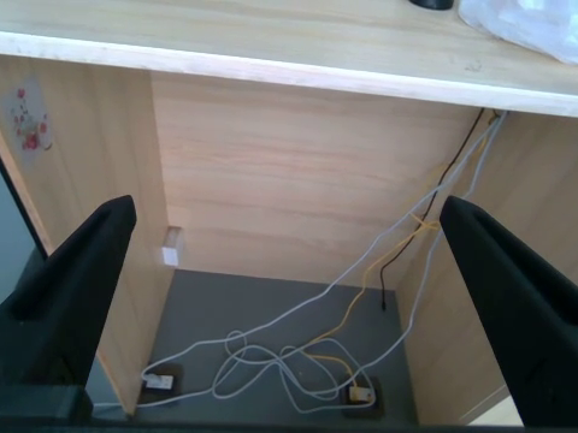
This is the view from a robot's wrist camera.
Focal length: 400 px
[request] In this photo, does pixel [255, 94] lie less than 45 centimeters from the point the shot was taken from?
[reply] no
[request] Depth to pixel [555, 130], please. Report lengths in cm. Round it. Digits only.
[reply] 74
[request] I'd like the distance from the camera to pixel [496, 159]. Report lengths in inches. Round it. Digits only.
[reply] 35
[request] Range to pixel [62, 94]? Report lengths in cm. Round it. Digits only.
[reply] 50
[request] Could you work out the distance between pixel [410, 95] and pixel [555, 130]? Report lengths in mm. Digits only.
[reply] 549
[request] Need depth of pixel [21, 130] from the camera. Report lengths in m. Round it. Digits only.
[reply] 0.43
